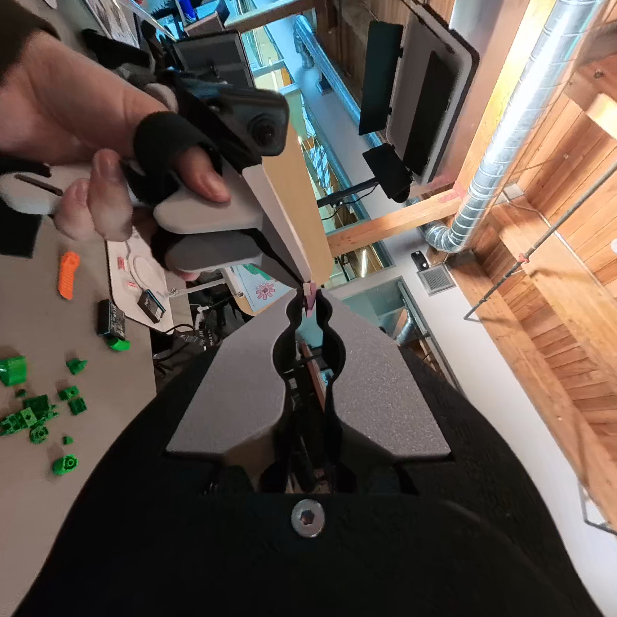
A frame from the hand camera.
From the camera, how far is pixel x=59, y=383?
approx. 12.5 inches
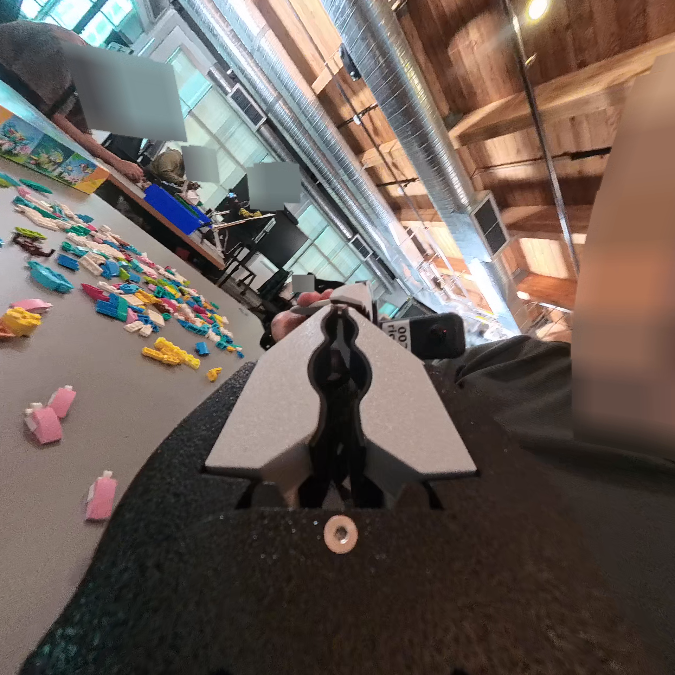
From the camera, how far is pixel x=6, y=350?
approx. 6.3 inches
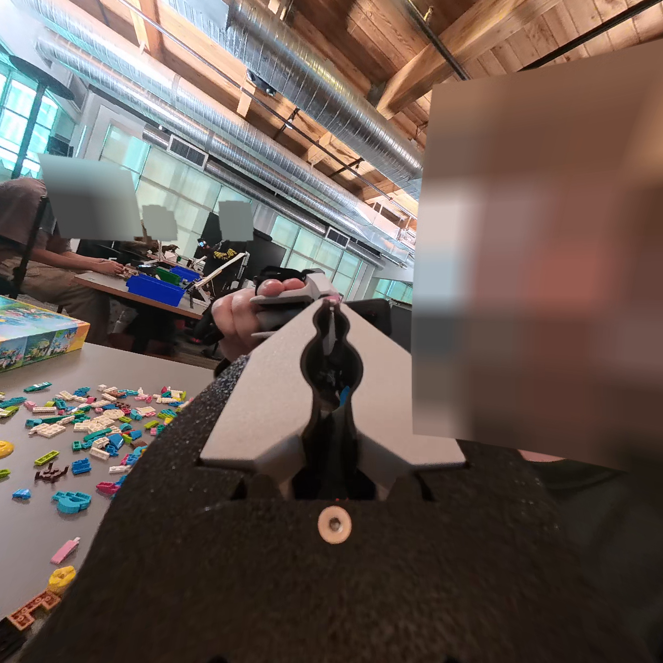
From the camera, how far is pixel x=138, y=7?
approx. 115.9 inches
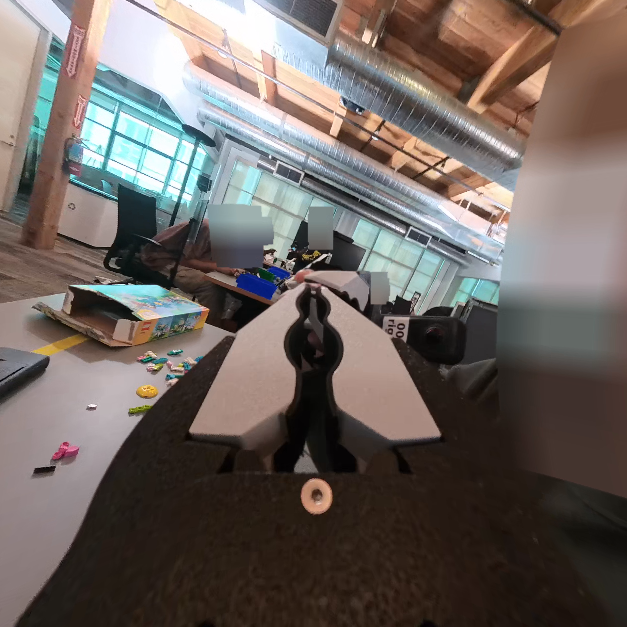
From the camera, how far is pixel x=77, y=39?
approx. 97.7 inches
